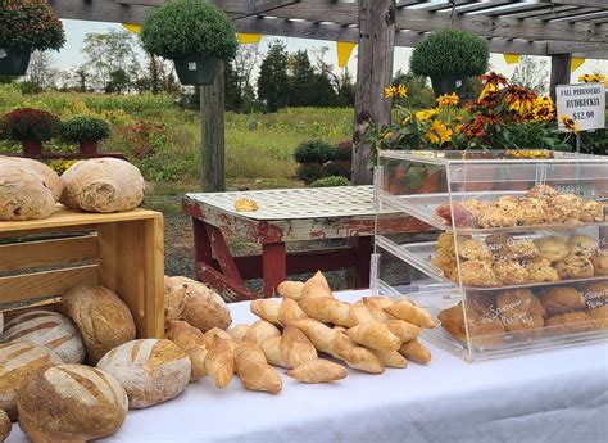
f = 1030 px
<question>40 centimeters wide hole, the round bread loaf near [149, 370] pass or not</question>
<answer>Yes</answer>
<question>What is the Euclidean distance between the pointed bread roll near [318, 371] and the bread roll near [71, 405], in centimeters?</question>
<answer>61.5 centimeters</answer>
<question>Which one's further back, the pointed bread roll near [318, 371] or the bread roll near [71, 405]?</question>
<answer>The pointed bread roll</answer>
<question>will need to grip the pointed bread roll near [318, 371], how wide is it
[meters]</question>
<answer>0.055 meters</answer>
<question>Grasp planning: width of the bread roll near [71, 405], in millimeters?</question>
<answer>158 millimeters</answer>
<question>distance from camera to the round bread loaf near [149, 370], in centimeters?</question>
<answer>231.2 centimeters</answer>
